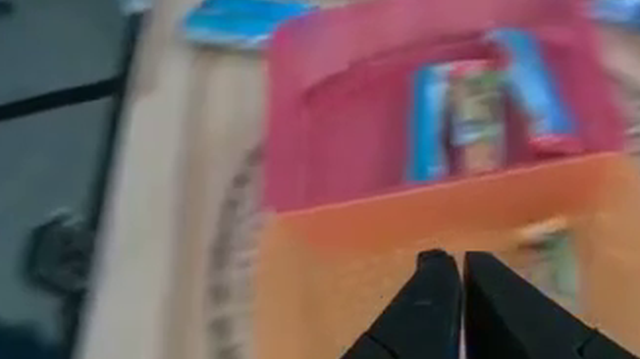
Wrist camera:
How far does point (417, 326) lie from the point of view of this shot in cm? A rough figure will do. The camera's distance to point (417, 326) comes out to 8 cm.
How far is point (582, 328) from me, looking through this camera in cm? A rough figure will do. The depth of point (582, 328) is 7 cm.
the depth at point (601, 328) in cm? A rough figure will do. In this image, the depth of point (601, 328) is roughly 39 cm.
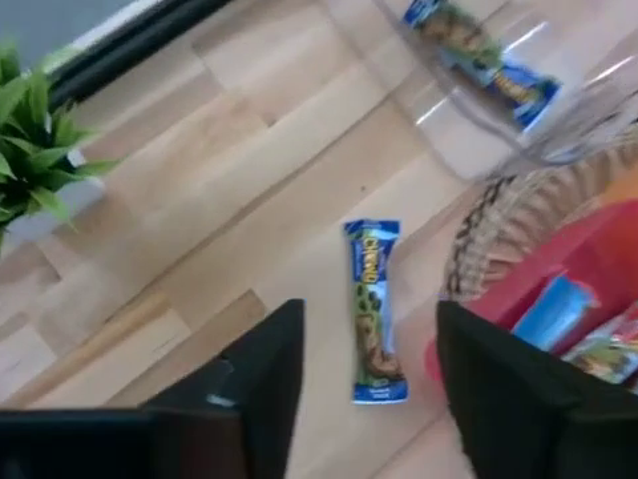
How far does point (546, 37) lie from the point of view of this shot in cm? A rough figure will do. The camera's distance to point (546, 37) comes out to 35 cm.
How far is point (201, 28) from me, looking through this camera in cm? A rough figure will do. The depth of point (201, 28) is 33 cm.
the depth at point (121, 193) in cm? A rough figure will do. In this image, the depth of point (121, 193) is roughly 32 cm.
